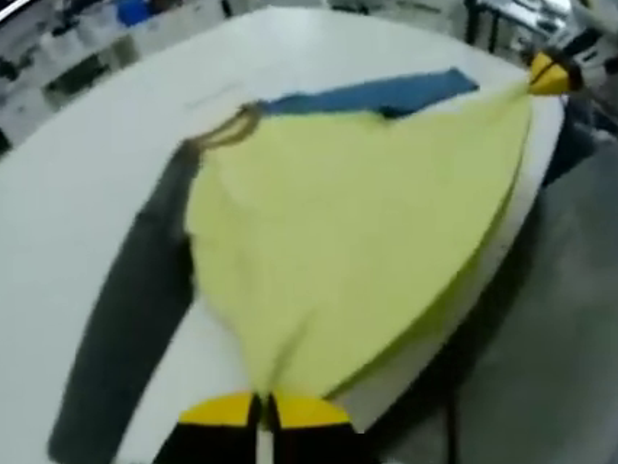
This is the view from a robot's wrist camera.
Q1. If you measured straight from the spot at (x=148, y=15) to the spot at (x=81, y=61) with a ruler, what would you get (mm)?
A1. Approximately 999 millimeters

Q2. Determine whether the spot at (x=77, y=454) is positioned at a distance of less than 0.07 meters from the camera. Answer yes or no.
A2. No

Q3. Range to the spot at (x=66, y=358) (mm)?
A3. Approximately 239 millimeters

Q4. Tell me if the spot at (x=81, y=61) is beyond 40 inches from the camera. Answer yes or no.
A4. Yes

